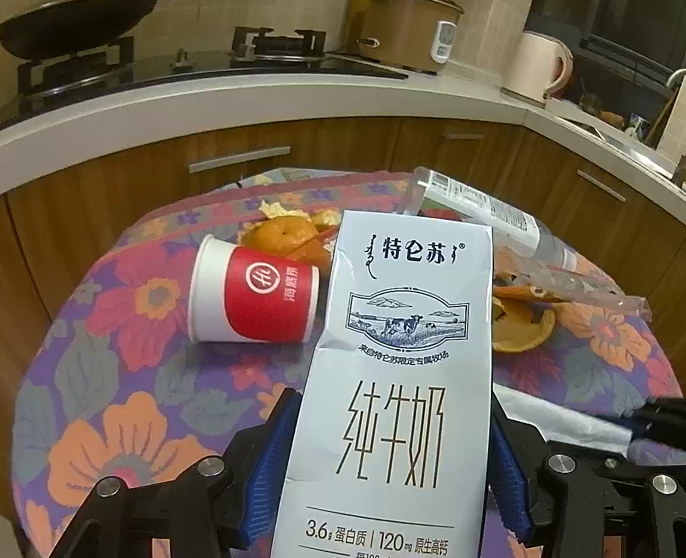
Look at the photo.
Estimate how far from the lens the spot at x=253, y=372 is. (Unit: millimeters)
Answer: Roughly 225 mm.
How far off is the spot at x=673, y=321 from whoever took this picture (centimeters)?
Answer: 62.9 cm from the camera.
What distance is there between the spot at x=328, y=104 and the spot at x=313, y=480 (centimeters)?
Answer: The distance is about 48.3 cm.
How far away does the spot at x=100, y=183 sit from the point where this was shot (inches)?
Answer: Depth: 13.2 in.
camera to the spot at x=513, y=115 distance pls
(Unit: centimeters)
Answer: About 77.6 cm.
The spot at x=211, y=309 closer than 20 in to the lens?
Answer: Yes
